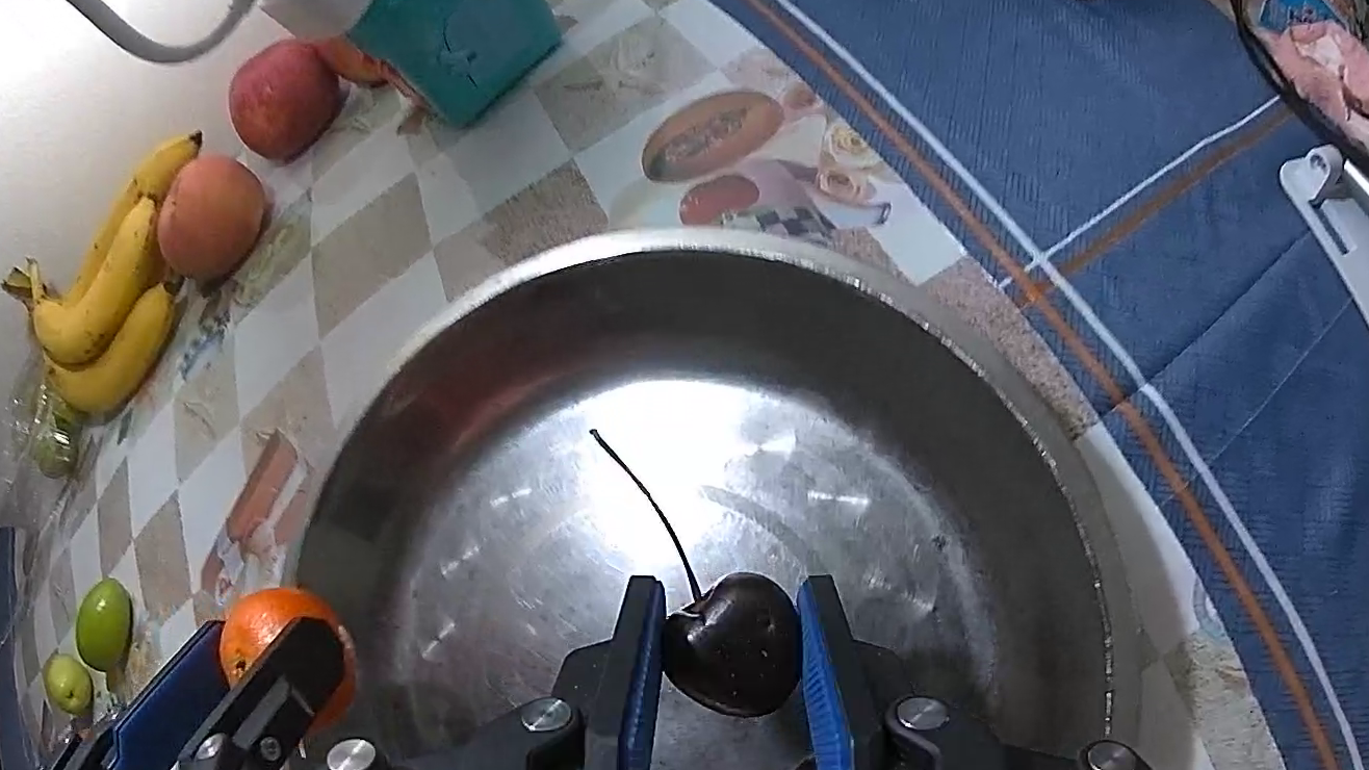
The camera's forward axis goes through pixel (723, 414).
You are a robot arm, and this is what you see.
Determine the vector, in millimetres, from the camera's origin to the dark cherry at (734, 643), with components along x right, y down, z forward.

(2, 38, 110)

